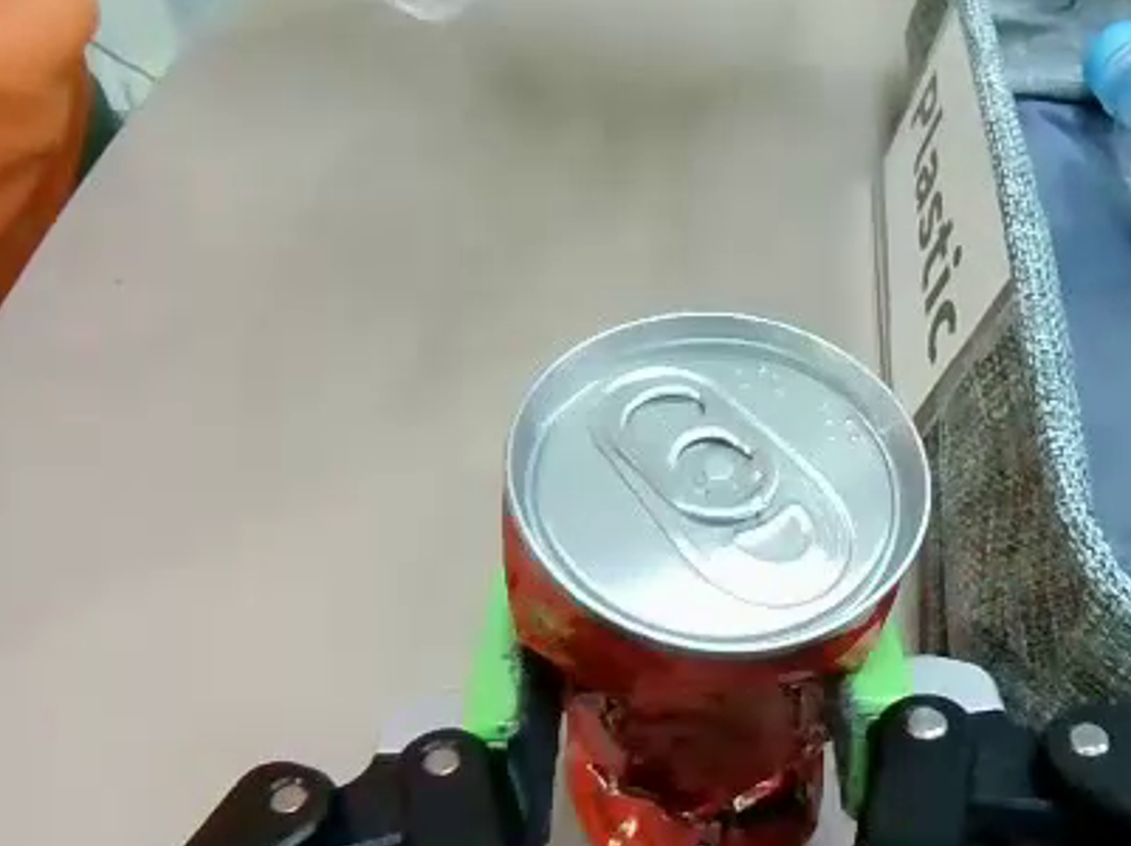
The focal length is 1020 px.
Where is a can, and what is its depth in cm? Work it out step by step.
Position in the image: (714, 477)
Edges: (506, 531), (855, 661)
Apparent size = √((855 − 506)² + (661 − 531)²) = 372 px
True size ≈ 4.3 cm
Distance from the camera = focal length × true size ÷ apparent size = 1020 × 4.3 ÷ 372 = 11.8 cm
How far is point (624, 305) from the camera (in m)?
0.300
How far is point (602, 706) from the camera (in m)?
0.124
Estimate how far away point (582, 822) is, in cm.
19.6
